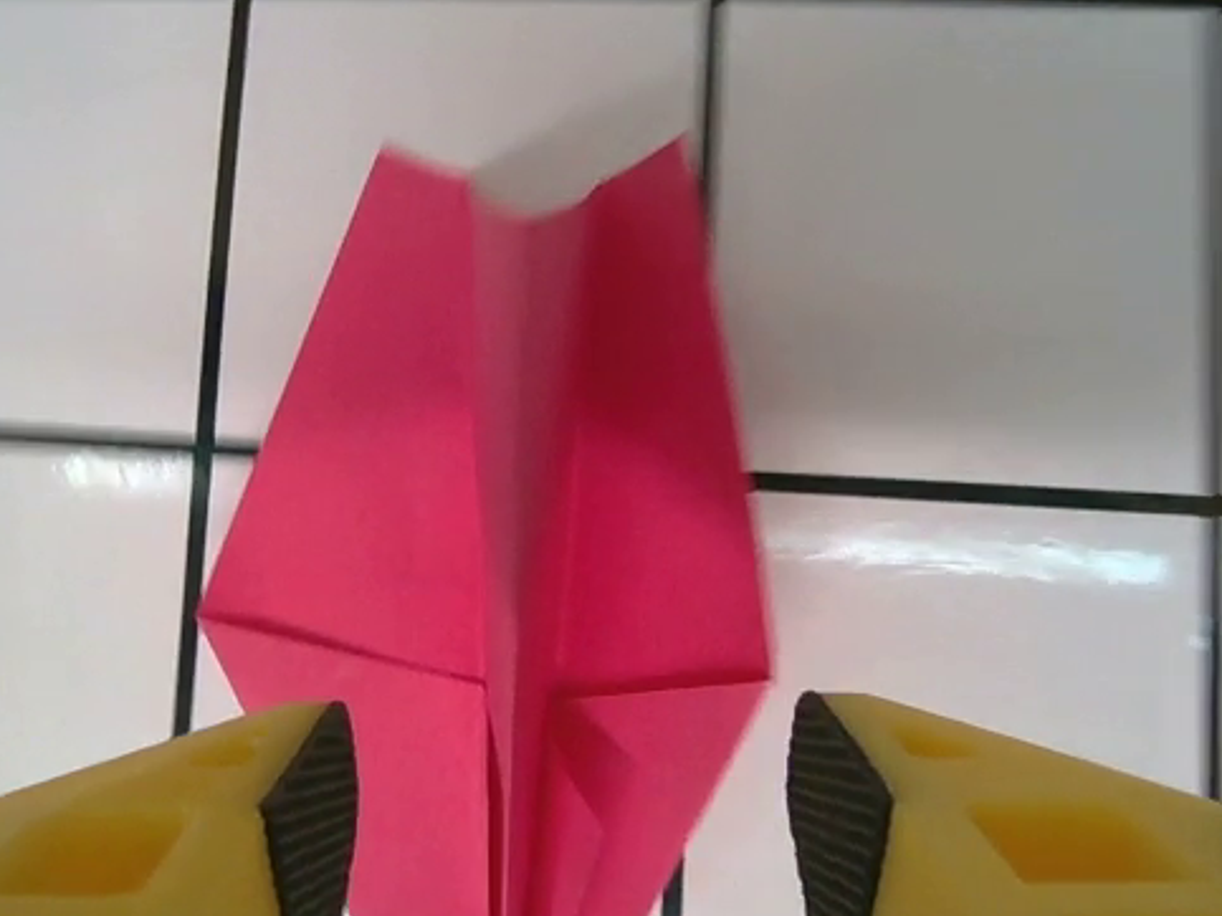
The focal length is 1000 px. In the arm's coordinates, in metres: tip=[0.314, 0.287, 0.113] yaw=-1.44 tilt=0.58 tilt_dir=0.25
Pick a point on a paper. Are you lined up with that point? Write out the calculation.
Paper: pixel (565, 436)
Spot straight below the gripper: (612, 624)
Error right in the picture ≈ -0.007 m
Error up in the picture ≈ 0.035 m
Picture right, in the arm's axes = (cos(yaw), sin(yaw)) = (cos(-1.44), sin(-1.44)) = (0.130, -0.991)
Picture up, in the arm's axes = (-sin(yaw), cos(yaw)) = (0.991, 0.130)
Move = error right × picture right + error up × picture up = -0.007 × (0.130, -0.991) + 0.035 × (0.991, 0.130) = (0.034, 0.011) m
Goal = tip + move = (0.314, 0.287) + (0.034, 0.011) = (0.348, 0.298) m
Distance to move = √(0.034² + 0.011²) = 0.036 m
Lined up (within 0.02 m)? 0.036 ≥ 0.02, so no
